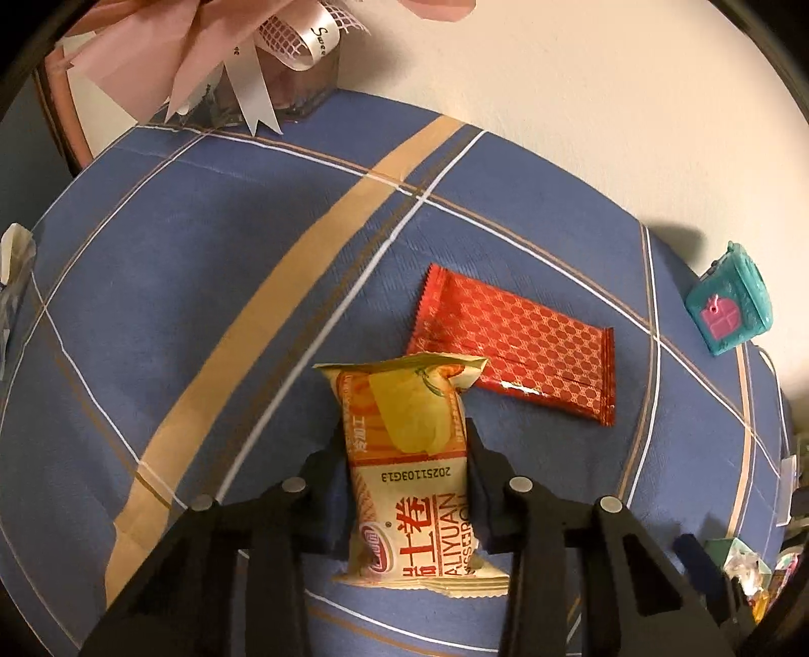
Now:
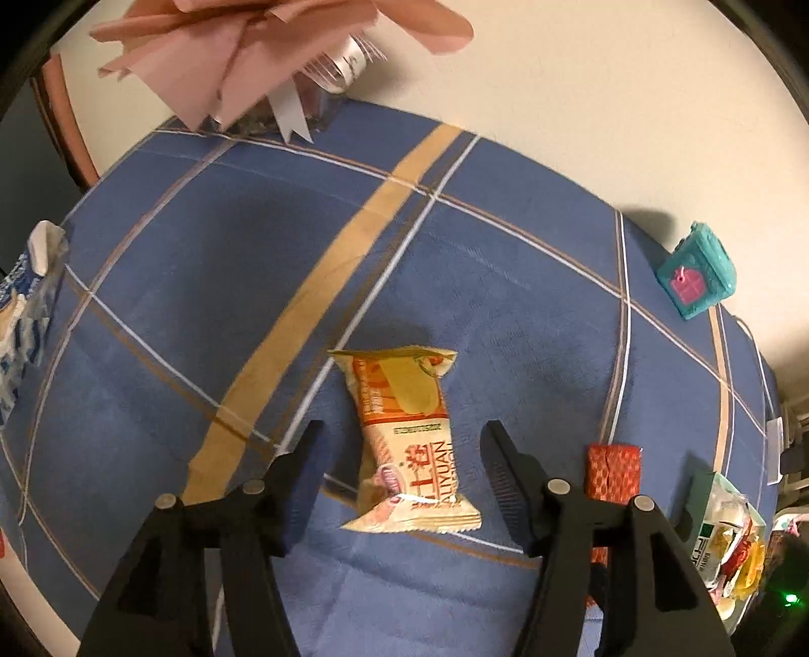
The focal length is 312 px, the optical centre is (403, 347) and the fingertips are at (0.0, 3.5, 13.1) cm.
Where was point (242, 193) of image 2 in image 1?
[194, 194]
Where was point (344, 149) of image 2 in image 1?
[318, 143]
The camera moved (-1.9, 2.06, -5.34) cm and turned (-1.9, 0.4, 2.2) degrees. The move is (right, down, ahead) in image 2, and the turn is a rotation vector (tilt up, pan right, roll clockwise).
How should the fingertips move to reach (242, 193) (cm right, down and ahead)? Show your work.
Same point in image 1: (194, 194)
Lens distortion: too large to triangulate
Depth ~ 22.1 cm
Right of the camera ~ -14.0 cm
Down from the camera ~ -13.5 cm
Offset = (right, down, depth) - fingertips = (-14.0, -13.5, 22.1) - (0.0, 3.5, 13.1) = (-14.0, -17.0, 9.0) cm
Is that point where the fingertips would close? no
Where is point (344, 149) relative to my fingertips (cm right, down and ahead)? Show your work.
Same point in image 1: (318, 143)
Lens distortion: too large to triangulate
Depth ~ 25.7 cm
Right of the camera ~ -5.8 cm
Down from the camera ~ -19.4 cm
Offset = (right, down, depth) - fingertips = (-5.8, -19.4, 25.7) - (0.0, 3.5, 13.1) = (-5.8, -22.9, 12.6) cm
Is that point where the fingertips would close? no
